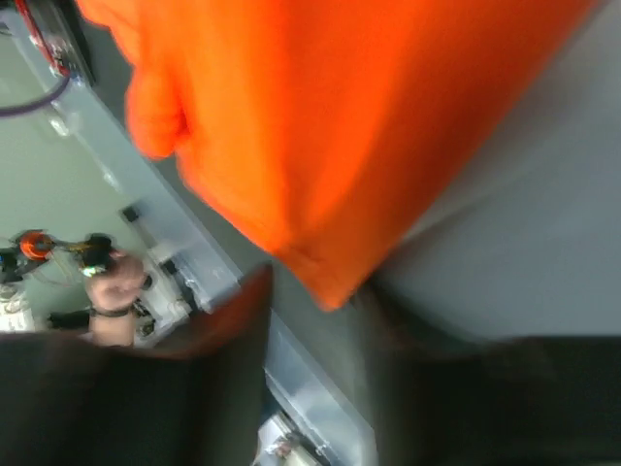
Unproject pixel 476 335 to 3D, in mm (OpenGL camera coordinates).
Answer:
(55, -37, -122)

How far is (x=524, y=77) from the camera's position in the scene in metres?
0.066

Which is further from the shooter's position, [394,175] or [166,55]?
[166,55]

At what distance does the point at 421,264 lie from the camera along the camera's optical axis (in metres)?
0.123

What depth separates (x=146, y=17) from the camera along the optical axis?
152 mm

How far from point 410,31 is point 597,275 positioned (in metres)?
0.064

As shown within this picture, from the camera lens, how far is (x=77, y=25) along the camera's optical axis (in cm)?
25.8

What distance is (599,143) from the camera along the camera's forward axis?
0.062 metres

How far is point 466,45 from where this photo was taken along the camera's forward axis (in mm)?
70

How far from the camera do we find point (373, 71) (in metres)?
0.088

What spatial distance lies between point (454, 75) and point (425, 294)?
0.080 metres

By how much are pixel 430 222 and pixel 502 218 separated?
2.4cm

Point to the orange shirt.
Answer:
[320, 106]

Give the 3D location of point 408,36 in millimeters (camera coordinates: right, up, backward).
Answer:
(20, 39, -77)

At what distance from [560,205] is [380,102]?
0.149 ft

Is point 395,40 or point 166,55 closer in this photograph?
point 395,40

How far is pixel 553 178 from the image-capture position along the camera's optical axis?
2.84 inches

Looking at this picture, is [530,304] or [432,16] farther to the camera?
[530,304]
